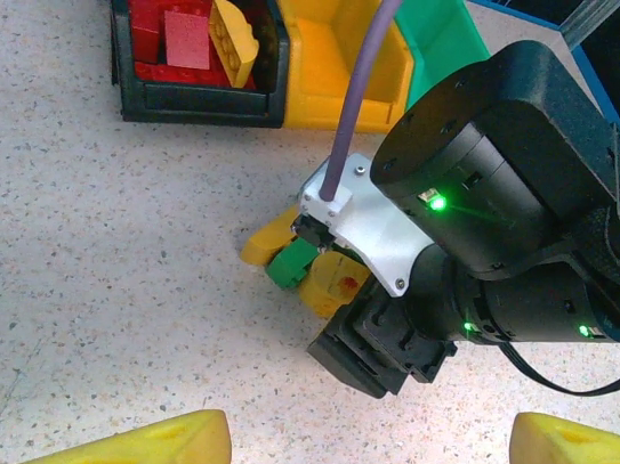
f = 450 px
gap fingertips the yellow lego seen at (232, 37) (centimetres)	34.9
